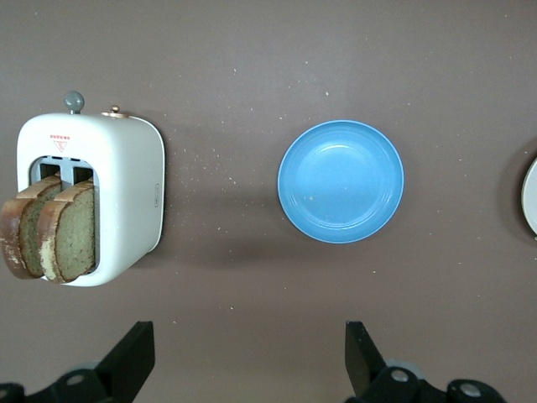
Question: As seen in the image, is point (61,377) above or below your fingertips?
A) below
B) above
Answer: A)

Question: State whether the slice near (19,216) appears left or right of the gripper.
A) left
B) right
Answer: A)

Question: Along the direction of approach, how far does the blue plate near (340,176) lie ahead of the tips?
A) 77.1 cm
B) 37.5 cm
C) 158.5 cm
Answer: B)

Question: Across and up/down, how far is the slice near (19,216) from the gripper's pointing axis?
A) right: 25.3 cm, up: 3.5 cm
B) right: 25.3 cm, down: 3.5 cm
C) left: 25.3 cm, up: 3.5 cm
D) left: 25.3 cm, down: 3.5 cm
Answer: C)

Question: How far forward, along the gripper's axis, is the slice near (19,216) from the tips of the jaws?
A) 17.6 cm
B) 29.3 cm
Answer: A)

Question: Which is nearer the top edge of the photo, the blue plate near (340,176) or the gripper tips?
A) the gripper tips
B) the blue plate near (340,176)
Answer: B)

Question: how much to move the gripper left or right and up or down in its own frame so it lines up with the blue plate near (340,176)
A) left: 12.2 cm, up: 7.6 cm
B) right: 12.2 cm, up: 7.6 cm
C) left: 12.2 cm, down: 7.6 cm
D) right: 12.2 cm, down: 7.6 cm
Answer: B)

